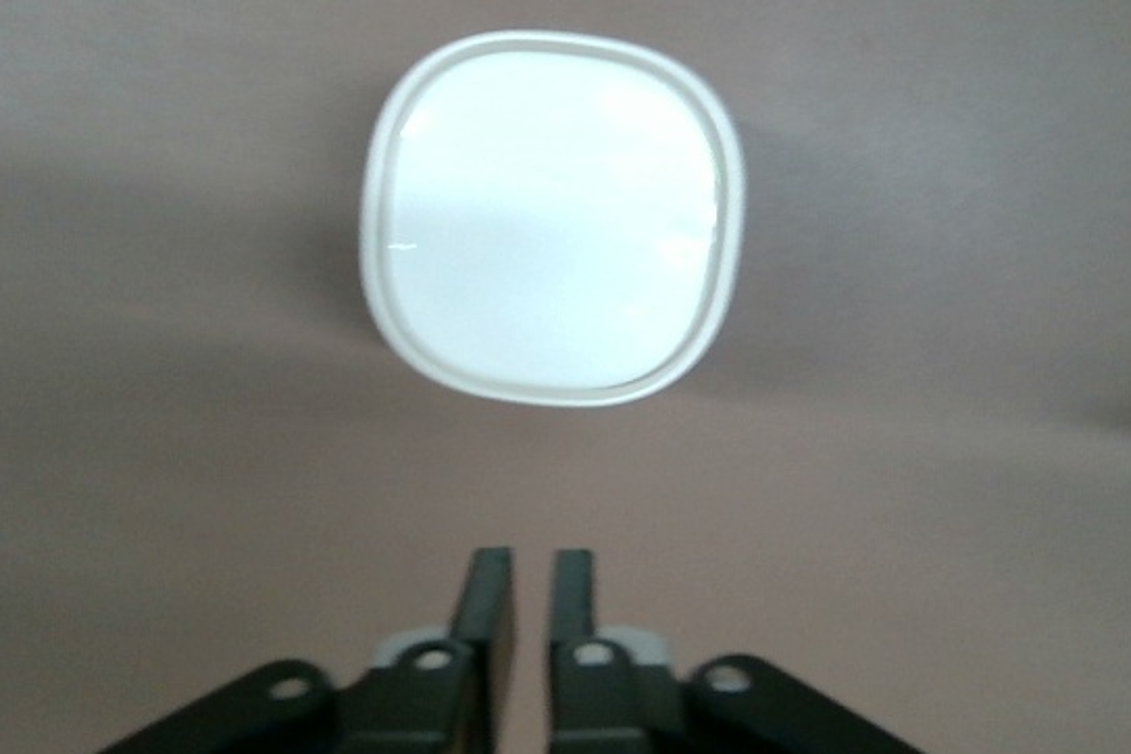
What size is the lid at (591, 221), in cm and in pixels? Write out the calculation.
Physical size ≈ 12.7 cm
Edge pixels: (363, 202), (739, 234)
Apparent size = √((739 - 363)² + (234 - 202)²) = 377 px
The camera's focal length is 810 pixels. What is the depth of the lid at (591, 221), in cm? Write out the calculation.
Distance from the camera = focal length · physical size / apparent size = 810 · 12.7 / 377 = 27.3 cm
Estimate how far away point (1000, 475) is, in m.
0.429
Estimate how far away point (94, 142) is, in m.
0.389
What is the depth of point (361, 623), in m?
0.434
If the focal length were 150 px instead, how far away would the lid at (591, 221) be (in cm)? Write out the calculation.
Distance from the camera = focal length · physical size / apparent size = 150 · 12.7 / 377 = 5.1 cm
